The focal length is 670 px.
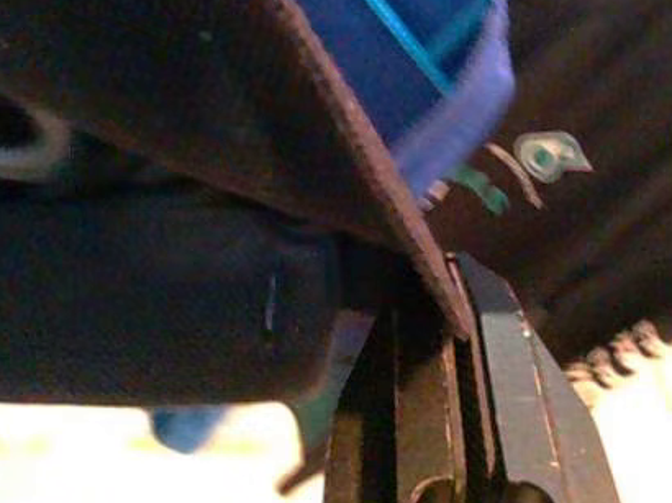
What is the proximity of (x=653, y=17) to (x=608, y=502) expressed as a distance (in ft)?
1.105

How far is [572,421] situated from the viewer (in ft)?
0.236

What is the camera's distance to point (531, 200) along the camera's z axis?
1.348 feet

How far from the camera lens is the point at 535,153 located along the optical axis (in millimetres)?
394

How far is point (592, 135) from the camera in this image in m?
0.374

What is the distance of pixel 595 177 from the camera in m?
0.384

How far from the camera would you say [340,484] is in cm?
6.8

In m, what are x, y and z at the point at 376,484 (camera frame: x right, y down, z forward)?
(0.004, 0.023, 0.068)

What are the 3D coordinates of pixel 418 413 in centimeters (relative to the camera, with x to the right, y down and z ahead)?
(0.9, 1.8, 7.4)

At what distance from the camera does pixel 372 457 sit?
7.0 cm

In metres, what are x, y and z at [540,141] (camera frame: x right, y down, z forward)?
(0.124, -0.067, 0.388)

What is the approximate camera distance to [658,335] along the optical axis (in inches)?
15.81

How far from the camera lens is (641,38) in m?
0.338

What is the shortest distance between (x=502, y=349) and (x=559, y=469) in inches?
0.61
